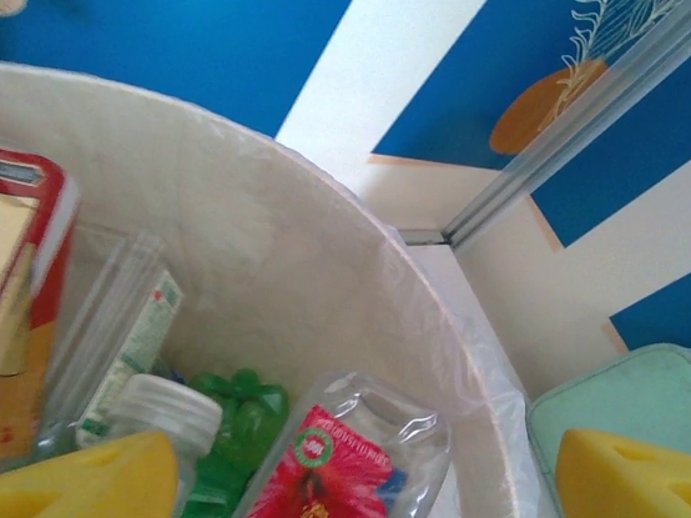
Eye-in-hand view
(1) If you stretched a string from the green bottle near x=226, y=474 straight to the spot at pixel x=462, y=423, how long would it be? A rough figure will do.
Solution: It comes to 0.11 m.
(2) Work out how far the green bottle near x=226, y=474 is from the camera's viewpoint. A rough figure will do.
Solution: Roughly 0.22 m.
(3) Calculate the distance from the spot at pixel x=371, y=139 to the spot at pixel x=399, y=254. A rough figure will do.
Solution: The distance is about 0.36 m.
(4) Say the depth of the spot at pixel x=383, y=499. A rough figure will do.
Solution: Around 0.15 m.
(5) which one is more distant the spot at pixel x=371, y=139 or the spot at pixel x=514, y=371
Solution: The spot at pixel x=514, y=371 is farther.
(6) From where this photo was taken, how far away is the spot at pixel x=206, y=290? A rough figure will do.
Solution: It's 0.27 m away.
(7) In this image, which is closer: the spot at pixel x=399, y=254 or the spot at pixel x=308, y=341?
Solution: The spot at pixel x=399, y=254 is closest.
